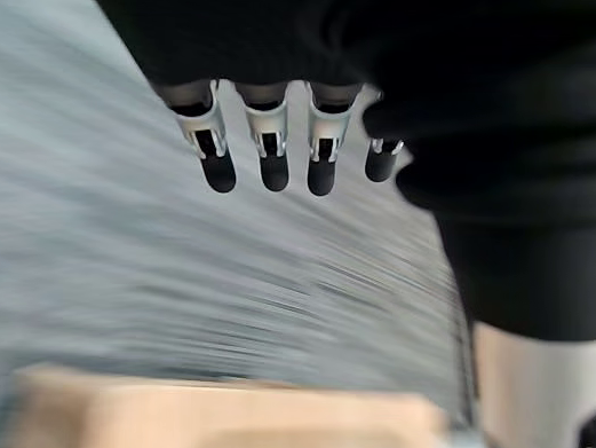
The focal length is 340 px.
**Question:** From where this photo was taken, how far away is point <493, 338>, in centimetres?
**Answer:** 9.3 cm

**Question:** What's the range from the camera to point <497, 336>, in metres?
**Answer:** 0.092 m

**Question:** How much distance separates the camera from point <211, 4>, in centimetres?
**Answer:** 7.0 cm

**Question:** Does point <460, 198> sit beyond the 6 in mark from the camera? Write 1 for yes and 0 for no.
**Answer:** 0

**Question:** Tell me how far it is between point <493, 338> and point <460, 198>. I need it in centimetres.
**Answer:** 4.3 cm

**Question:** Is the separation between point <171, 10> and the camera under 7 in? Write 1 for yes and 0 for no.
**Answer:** 1

